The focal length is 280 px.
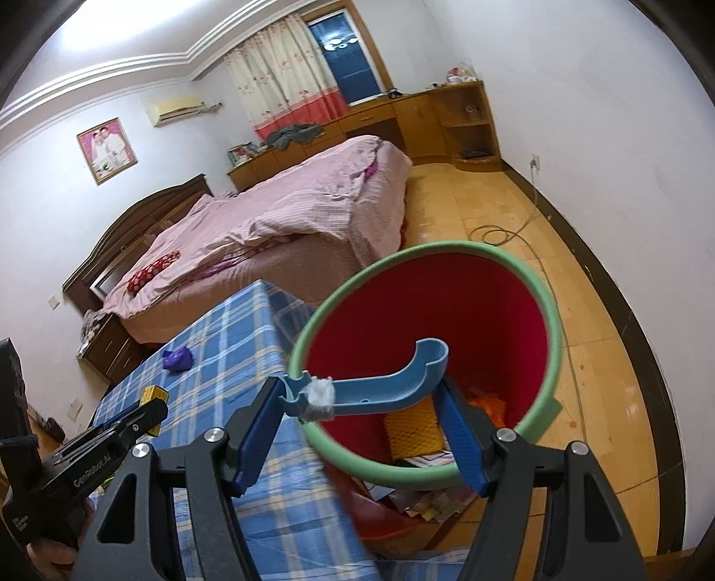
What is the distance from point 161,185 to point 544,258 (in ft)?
10.853

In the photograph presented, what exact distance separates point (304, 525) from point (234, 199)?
2.591 metres

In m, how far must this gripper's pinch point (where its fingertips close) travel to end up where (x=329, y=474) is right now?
0.111

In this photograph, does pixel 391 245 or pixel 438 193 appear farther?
pixel 438 193

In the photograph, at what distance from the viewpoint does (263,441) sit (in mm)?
84

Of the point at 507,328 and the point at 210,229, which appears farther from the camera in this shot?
the point at 210,229

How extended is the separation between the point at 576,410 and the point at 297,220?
987 millimetres

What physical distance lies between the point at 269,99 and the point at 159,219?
201.6 centimetres

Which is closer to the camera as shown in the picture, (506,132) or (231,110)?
(506,132)

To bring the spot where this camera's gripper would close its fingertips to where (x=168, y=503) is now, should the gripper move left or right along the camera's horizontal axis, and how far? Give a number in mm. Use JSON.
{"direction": "left", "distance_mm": 60}

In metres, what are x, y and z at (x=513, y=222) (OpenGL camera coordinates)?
(0.856, 0.492, -1.291)

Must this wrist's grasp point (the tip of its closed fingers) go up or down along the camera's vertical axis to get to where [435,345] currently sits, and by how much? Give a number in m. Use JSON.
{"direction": "up", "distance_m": 0.022}

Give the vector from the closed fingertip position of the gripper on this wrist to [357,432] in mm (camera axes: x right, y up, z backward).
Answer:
(-2, -106, -173)

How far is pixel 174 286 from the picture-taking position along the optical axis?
3.692 feet

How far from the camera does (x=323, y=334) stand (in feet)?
0.958

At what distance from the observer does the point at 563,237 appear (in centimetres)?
102.0

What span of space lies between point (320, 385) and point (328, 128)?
3.213 m

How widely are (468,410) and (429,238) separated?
147.8 centimetres

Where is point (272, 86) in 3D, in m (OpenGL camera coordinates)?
(-1.064, 2.788, -2.440)

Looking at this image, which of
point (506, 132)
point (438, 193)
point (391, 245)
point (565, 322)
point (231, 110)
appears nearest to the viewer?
point (565, 322)

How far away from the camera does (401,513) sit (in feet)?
1.073

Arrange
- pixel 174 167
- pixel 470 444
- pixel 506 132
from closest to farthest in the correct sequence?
pixel 470 444
pixel 506 132
pixel 174 167

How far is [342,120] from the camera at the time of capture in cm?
247.5

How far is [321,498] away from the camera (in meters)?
0.165

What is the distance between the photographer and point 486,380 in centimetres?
37.5

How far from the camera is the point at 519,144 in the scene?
4.099 ft

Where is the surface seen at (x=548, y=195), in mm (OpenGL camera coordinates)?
(984, 597, -1074)
